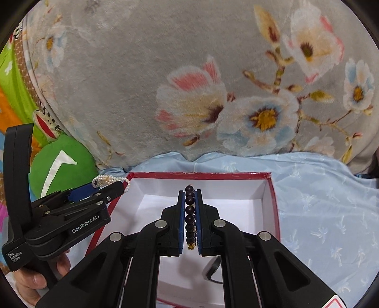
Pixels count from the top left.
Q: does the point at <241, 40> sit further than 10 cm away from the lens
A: yes
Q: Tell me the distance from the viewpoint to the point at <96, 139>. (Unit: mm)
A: 436
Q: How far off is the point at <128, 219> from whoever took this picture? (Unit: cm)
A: 32.8
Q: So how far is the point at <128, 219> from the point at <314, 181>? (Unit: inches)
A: 19.3
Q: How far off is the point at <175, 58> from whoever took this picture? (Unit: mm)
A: 227
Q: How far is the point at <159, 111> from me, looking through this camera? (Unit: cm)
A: 33.2
